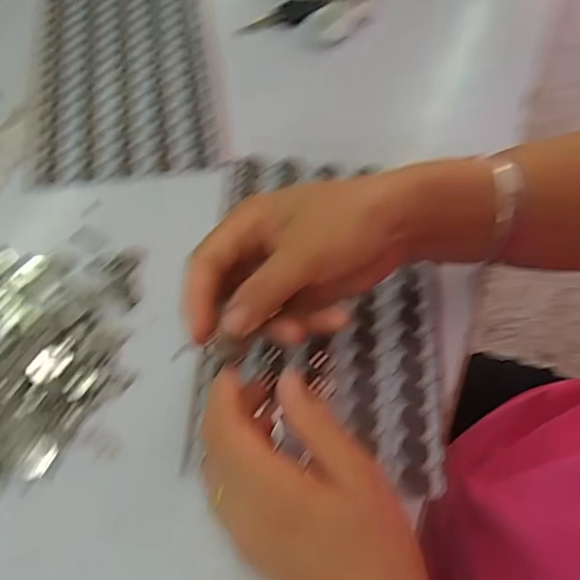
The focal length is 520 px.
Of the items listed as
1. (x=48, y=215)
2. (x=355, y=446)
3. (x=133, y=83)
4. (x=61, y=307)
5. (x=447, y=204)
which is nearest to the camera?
(x=355, y=446)

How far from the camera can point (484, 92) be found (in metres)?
0.551

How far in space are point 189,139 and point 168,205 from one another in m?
0.072

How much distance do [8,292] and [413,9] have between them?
0.448 metres

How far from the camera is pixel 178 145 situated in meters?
0.434

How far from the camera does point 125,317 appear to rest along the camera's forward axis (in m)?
0.348

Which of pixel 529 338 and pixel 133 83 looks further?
pixel 529 338

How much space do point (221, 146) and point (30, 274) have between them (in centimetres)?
18.3

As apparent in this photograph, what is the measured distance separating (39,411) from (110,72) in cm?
31.9

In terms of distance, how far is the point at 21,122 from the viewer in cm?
43.9

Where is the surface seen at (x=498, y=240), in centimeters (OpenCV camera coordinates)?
(12.7, -2.9, 33.5)

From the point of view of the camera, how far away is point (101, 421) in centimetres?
30.9

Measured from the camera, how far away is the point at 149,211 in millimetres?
391

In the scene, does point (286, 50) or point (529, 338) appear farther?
point (529, 338)

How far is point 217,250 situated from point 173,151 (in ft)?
0.646

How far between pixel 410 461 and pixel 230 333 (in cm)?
13.6

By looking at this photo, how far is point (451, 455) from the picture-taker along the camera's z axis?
414 millimetres

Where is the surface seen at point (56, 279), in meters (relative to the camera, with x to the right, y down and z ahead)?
(-0.167, -0.007, 0.361)

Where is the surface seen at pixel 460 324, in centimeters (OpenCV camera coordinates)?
(11.4, 2.5, 36.0)

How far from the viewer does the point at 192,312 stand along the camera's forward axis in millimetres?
255

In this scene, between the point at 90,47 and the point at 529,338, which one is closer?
the point at 90,47

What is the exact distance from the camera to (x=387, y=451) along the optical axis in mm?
309

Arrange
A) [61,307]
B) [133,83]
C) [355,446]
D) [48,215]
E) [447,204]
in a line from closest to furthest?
[355,446] → [447,204] → [61,307] → [48,215] → [133,83]
